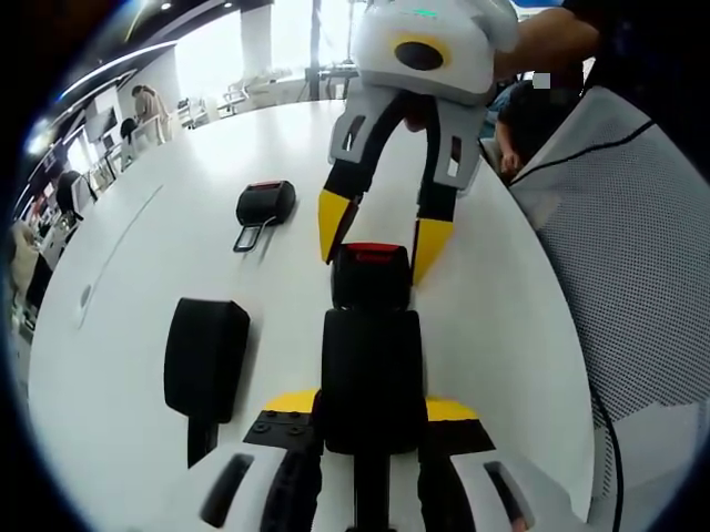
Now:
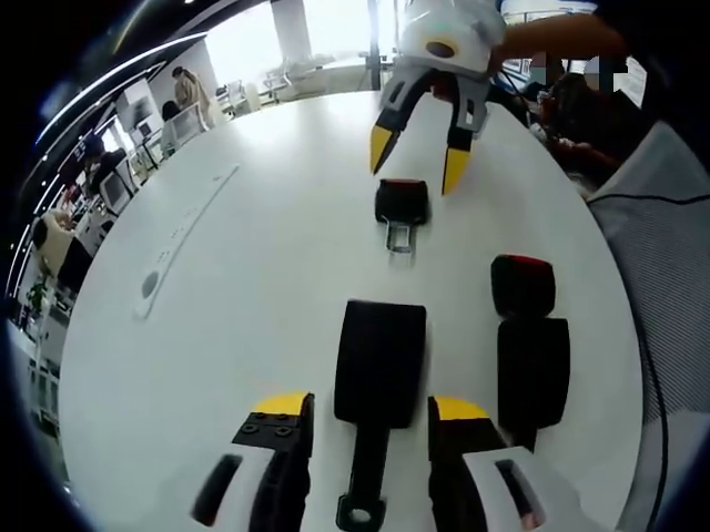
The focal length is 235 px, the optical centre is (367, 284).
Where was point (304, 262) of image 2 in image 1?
[179, 265]
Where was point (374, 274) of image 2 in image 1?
[225, 272]
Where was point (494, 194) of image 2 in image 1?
[377, 184]
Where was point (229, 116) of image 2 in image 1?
[187, 130]
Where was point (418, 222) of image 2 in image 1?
[277, 219]
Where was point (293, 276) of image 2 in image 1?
[169, 278]
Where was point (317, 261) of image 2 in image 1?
[188, 263]
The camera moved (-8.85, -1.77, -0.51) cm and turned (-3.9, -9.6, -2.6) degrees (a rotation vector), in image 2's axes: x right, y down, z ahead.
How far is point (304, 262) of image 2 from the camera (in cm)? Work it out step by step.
Match in image 1: (179, 265)
Lens distortion: too large to triangulate
Depth by eye ~ 19.4 cm
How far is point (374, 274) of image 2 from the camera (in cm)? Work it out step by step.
Match in image 1: (225, 272)
Lens distortion: too large to triangulate
Depth by eye ~ 18.2 cm
